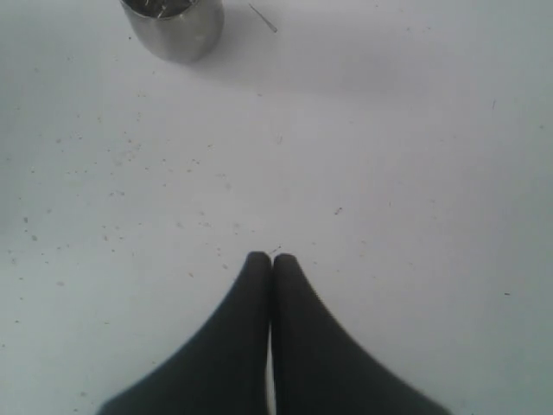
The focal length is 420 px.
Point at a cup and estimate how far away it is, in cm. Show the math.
Position in the image: (172, 26)
Edge pixels: (134, 31), (221, 31)
Span in the image = 221 - 134 = 87 px
Actual span ~ 7.5 cm
Distance = focal length * actual span / span in the image = 420 * 7.5 / 87 = 36.2 cm
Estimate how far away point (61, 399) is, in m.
0.345
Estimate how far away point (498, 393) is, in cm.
32.6
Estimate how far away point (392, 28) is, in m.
0.404
